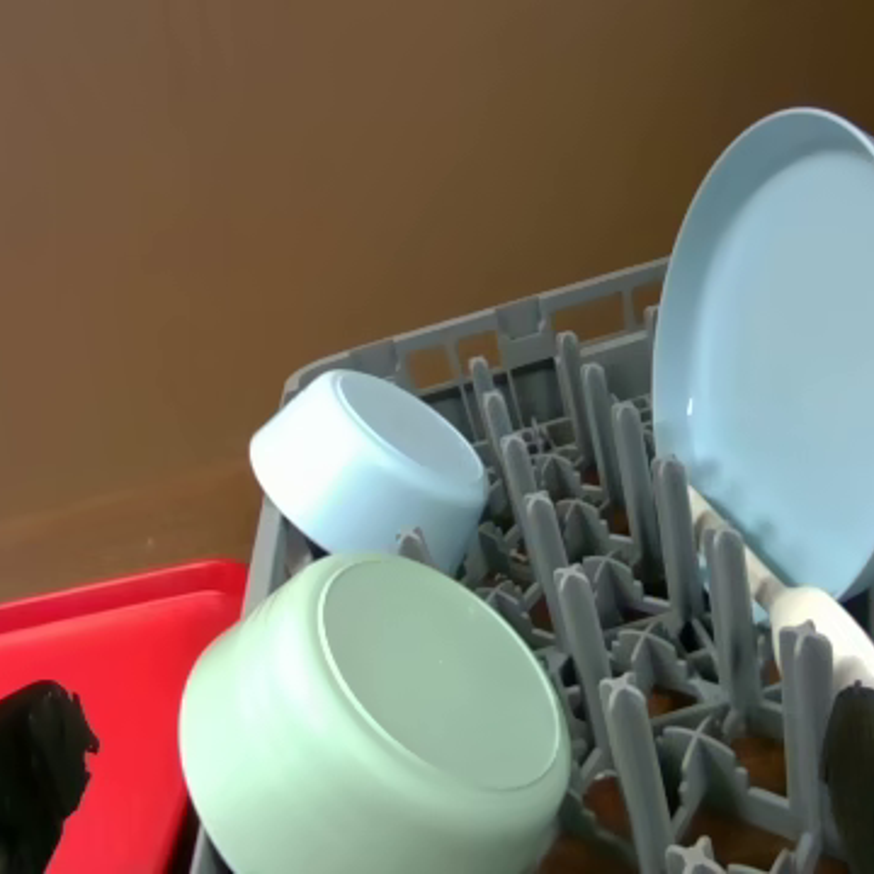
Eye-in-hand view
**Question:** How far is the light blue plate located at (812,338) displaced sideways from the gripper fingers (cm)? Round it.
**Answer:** right: 13

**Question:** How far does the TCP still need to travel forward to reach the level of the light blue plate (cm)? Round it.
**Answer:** 21

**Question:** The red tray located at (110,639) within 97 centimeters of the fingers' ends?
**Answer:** yep

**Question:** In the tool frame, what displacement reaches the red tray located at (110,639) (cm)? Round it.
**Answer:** left: 20, down: 23, forward: 29

